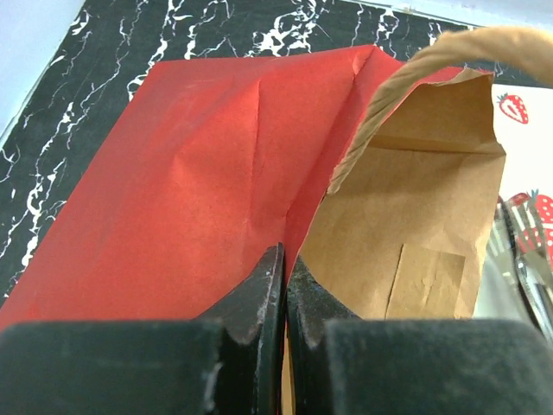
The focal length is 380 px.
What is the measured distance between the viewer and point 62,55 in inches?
17.51

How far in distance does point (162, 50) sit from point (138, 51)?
0.094 ft

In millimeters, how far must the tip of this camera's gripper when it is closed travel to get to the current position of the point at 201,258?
40

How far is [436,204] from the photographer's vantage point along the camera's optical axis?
9.08 inches

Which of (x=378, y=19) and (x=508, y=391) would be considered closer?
(x=508, y=391)

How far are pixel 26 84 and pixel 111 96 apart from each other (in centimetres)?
10.0

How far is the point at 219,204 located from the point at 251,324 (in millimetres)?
103

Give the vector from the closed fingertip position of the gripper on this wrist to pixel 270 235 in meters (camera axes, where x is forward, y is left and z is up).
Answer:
(0.017, 0.006, 0.008)

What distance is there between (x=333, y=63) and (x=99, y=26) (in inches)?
15.86

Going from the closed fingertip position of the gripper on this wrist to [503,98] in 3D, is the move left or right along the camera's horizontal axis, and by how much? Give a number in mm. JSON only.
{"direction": "right", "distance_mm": 259}

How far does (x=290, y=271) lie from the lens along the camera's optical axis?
12.1cm

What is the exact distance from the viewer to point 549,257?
0.35 meters

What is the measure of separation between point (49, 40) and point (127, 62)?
10.2 cm

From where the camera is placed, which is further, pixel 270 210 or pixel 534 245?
pixel 534 245

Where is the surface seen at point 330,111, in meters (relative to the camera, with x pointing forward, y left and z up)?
(0.171, -0.025, 0.044)

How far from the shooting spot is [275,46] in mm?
449

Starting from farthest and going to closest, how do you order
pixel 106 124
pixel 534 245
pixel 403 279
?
pixel 106 124, pixel 534 245, pixel 403 279

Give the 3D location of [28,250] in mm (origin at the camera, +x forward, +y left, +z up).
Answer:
(364, 239, -41)

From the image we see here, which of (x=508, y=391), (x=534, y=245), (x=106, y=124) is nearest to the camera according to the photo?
(x=508, y=391)

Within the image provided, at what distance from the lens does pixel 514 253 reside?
1.156 feet

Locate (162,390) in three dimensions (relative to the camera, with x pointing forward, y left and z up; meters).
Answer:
(0.034, 0.010, -0.017)

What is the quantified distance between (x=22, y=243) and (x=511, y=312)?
472 mm

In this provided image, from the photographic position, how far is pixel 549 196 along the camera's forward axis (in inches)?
14.85

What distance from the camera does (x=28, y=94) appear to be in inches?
16.80

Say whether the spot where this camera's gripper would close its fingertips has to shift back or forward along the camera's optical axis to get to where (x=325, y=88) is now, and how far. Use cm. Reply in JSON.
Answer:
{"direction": "forward", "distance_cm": 2.4}

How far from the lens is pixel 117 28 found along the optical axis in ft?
1.51
